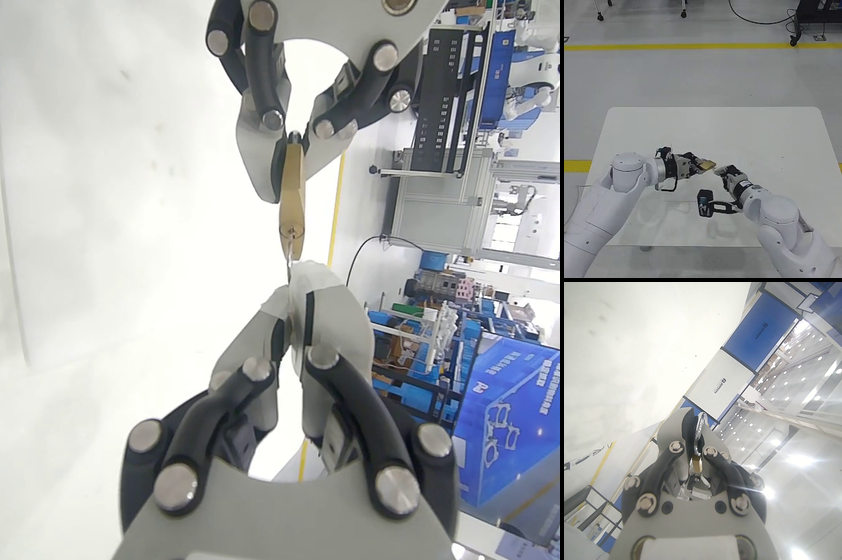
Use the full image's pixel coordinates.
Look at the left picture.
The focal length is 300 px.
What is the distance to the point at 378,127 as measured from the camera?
104.41 inches

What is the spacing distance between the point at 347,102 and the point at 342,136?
0.016 metres

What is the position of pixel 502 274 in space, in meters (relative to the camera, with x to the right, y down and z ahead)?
(4.275, -0.100, 5.652)

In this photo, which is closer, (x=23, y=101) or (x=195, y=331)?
(x=23, y=101)

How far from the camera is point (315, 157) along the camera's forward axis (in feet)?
0.466

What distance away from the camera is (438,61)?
2.414 meters

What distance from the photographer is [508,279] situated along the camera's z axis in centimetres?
563.9

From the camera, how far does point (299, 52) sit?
0.360 m

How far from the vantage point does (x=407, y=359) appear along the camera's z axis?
9.882 ft

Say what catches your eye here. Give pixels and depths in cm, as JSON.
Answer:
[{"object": "keyhole", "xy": [293, 230], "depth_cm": 13.3}]

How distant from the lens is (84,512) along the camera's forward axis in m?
0.252

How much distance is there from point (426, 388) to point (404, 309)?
7.253 ft

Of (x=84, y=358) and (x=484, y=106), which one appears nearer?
(x=84, y=358)

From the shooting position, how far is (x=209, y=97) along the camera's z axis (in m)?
0.271

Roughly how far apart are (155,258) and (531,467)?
101.16 inches

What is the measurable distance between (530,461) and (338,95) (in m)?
2.571

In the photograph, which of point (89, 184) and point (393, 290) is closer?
point (89, 184)

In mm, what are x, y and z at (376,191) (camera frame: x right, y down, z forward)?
(929, -847, 2901)
